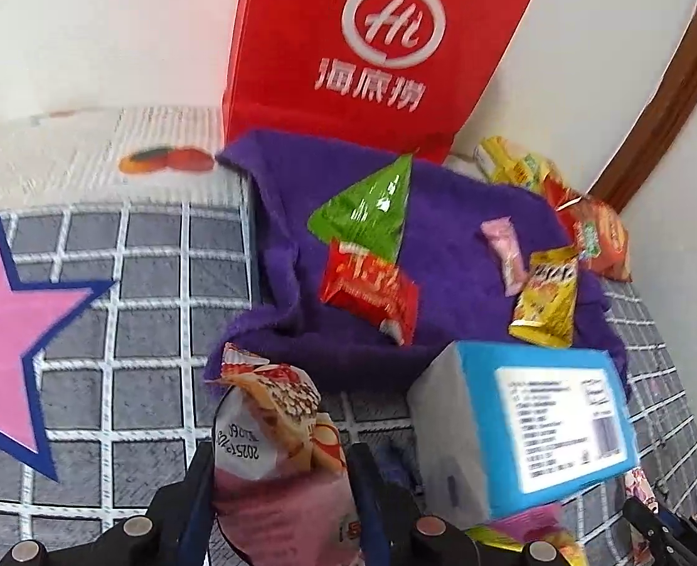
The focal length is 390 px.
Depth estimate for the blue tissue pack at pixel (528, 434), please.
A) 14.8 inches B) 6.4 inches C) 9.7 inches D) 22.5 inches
B
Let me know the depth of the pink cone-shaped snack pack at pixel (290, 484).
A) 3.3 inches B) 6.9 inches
A
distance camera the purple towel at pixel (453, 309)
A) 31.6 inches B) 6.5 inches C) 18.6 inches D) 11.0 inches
D
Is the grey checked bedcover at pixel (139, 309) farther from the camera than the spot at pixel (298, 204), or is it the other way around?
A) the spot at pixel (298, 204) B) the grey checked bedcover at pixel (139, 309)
A
